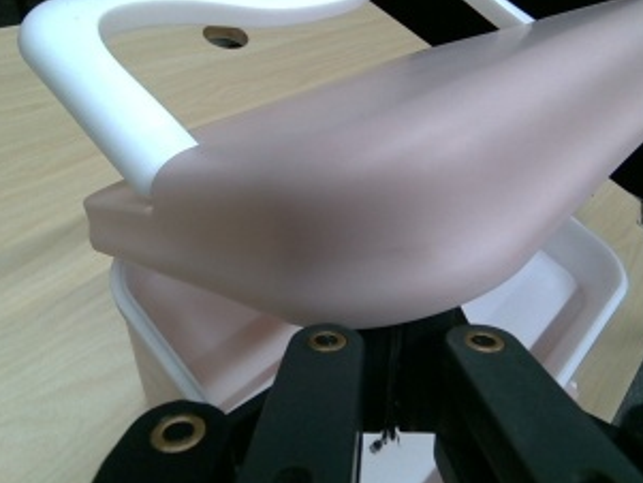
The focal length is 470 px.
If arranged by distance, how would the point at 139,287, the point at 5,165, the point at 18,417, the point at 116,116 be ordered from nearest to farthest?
the point at 116,116
the point at 139,287
the point at 18,417
the point at 5,165

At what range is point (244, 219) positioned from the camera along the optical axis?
0.085 meters

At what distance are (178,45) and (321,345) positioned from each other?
19.28 inches

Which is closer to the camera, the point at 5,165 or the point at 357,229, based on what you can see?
the point at 357,229

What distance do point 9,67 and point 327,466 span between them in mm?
486

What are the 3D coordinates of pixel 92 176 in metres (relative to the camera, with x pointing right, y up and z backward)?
(-0.175, 0.050, -0.361)

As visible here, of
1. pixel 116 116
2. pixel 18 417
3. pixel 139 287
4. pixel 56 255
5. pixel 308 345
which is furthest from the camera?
pixel 56 255

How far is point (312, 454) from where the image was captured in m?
0.052

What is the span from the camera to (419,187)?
75 millimetres

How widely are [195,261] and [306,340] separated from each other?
1.69 inches

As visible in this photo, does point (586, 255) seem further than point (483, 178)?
Yes

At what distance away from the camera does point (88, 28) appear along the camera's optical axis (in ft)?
0.464

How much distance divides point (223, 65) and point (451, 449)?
0.480 m

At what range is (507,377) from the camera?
0.210 ft

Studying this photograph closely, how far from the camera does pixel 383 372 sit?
0.082m

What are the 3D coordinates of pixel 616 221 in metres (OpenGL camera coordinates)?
(0.314, 0.021, -0.480)

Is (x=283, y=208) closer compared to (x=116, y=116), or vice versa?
(x=283, y=208)

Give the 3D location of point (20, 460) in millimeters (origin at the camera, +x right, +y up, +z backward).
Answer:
(-154, -113, -240)

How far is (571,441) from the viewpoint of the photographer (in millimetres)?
51

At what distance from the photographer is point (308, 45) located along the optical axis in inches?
21.47

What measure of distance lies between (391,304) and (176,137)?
2.93 inches

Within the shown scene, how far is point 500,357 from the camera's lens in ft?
0.225
